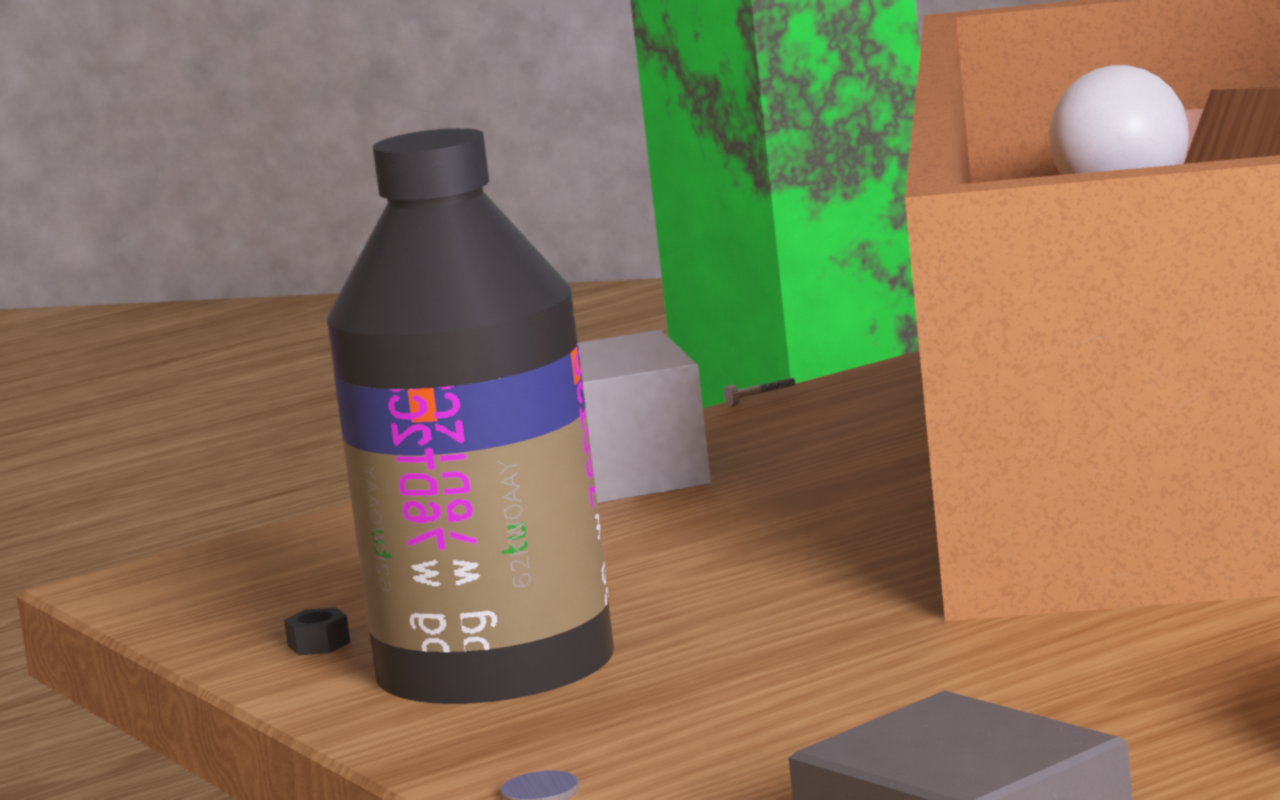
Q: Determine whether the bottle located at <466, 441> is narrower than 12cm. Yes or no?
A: Yes.
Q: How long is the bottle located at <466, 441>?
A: 15.5cm.
